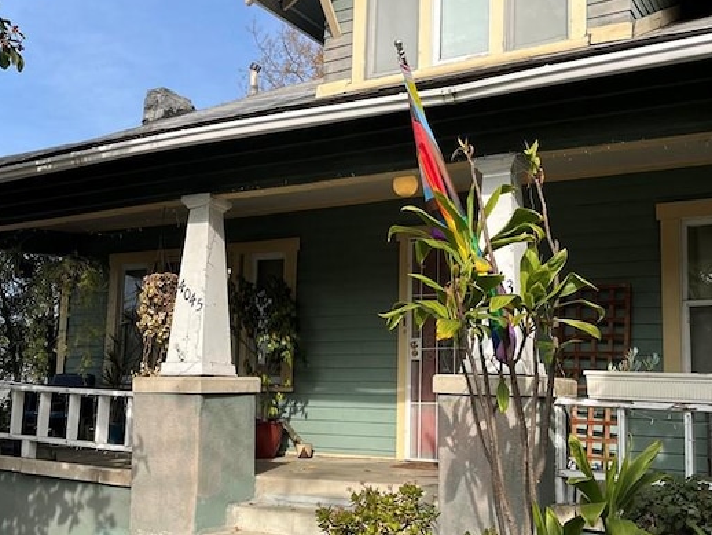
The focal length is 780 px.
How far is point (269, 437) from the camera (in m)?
7.75
